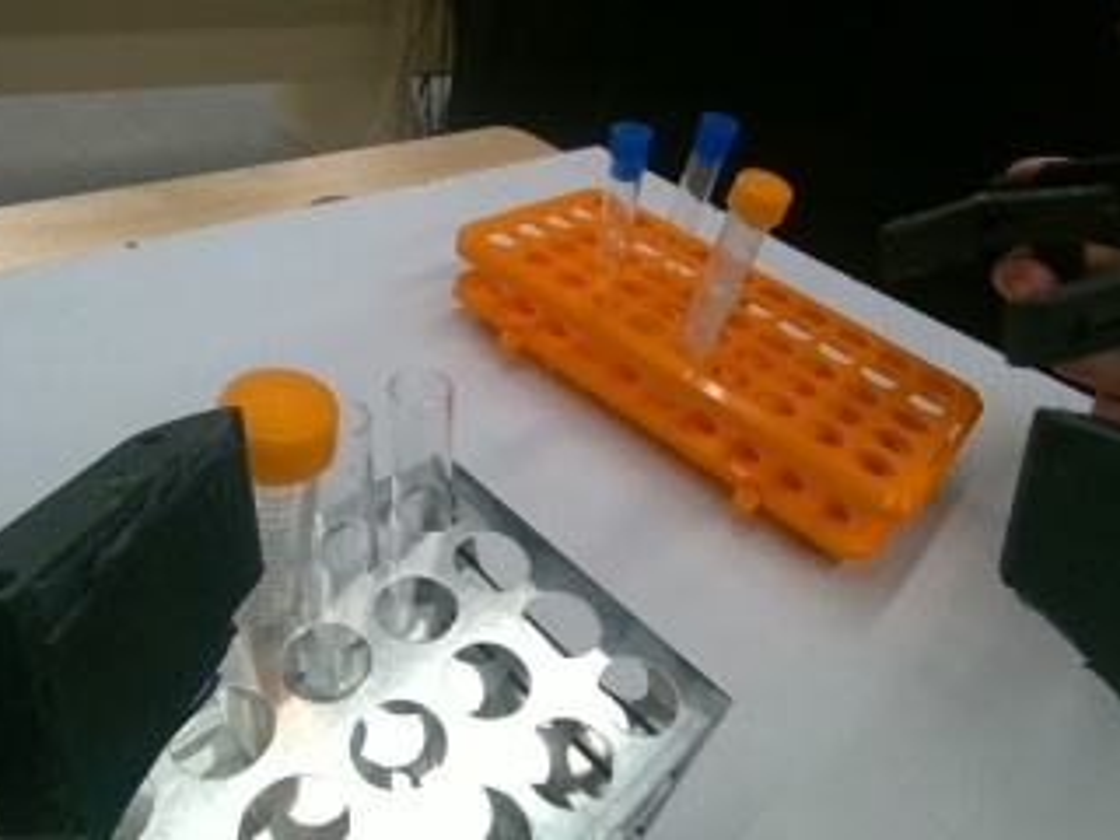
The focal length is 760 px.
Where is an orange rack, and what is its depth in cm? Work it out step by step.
Pixel: (824, 421)
Opposite edges: (460, 236), (932, 489)
Span in the image = √((932 - 460)² + (489 - 236)²) = 536 px
Physical span ≈ 23.8 cm
Distance = focal length × physical span / span in the image = 760 × 23.8 / 536 = 33.7 cm
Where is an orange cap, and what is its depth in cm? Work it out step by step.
Pixel: (285, 400)
Opposite edges: (262, 369), (311, 477)
Span in the image = √((311 - 262)² + (477 - 369)²) = 119 px
Physical span ≈ 2.2 cm
Distance = focal length × physical span / span in the image = 760 × 2.2 / 119 = 14.1 cm
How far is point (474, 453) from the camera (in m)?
0.33
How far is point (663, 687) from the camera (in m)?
0.17
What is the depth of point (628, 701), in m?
0.17
